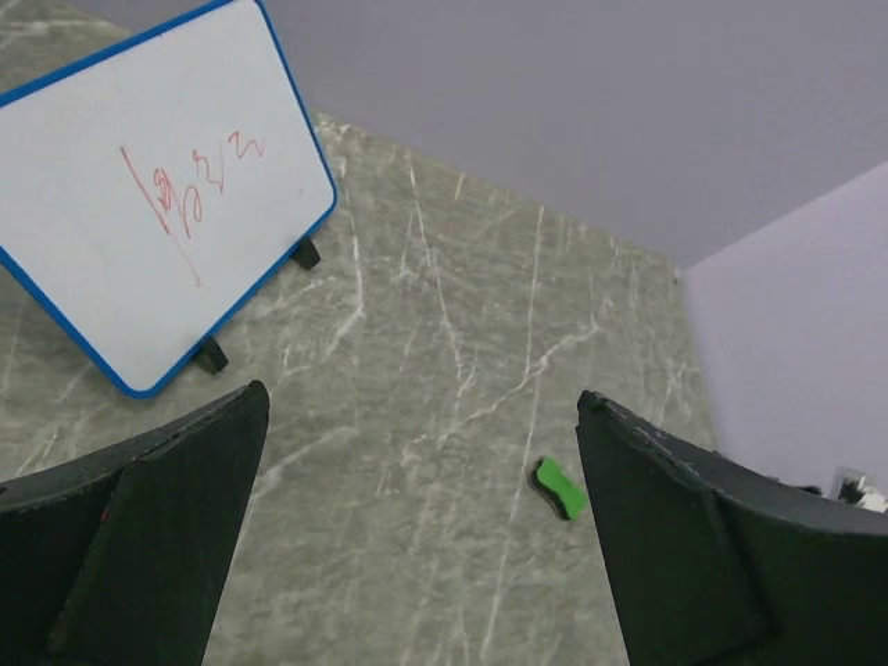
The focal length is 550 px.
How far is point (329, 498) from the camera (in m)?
0.488
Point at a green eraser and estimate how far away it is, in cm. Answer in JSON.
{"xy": [569, 500], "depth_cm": 61.9}
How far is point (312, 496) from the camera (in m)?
0.481
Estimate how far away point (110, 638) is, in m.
0.082
